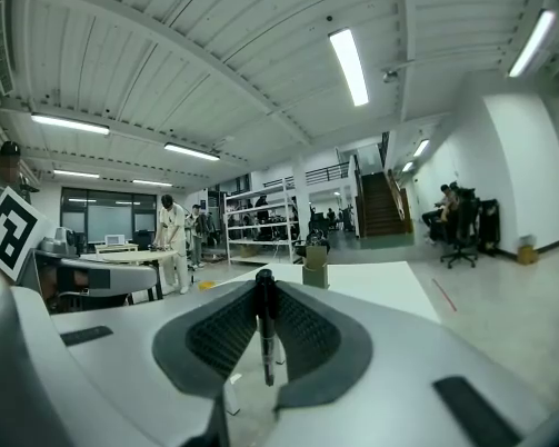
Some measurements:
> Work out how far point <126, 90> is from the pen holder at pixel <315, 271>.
About 2.91 m
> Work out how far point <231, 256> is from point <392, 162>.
About 5.30 m
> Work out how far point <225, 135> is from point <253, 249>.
About 2.77 m
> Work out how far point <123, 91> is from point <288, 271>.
About 2.90 m
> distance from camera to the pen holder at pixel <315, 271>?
About 0.59 m
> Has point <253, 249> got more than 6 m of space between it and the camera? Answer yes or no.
No
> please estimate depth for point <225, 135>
About 2.93 m
